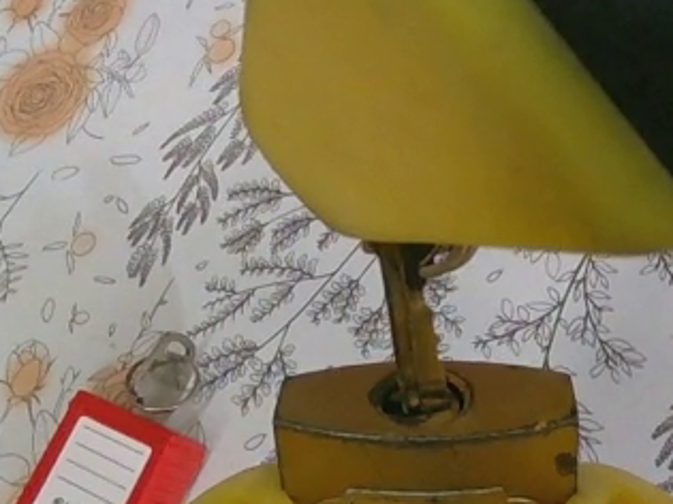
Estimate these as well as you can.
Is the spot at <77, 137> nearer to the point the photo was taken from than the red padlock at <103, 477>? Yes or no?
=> no
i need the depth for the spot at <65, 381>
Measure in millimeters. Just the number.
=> 282
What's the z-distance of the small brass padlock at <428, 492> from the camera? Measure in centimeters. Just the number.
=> 8.4
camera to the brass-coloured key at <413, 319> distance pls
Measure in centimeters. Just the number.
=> 8.5
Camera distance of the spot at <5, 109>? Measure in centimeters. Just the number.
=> 34.5
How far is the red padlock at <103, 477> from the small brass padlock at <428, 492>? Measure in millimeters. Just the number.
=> 177
